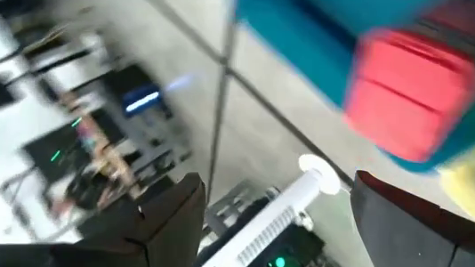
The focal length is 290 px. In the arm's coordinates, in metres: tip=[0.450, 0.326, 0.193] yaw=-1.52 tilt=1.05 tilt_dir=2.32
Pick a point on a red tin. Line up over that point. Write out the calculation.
Red tin: pixel (417, 91)
Where the gripper would land: (411, 90)
Gap right in the image ≈ 0.003 m
Gap up in the image ≈ 0.000 m
Image right, in the arm's axes = (cos(yaw), sin(yaw)) = (cos(-1.52), sin(-1.52)) = (0.051, -0.999)
Image up, in the arm's axes = (-sin(yaw), cos(yaw)) = (0.999, 0.051)
Move = gap right × image right + gap up × image up = 0.003 × (0.051, -0.999) + 0.000 × (0.999, 0.051) = (0.000, -0.003) m
Goal = tip + move = (0.450, 0.326) + (0.000, -0.003) = (0.450, 0.323) m
Length of the move = √(0.000² + (-0.003)²) = 0.003 m
Lined up already (within 0.02 m)? 0.003 < 0.02, so yes
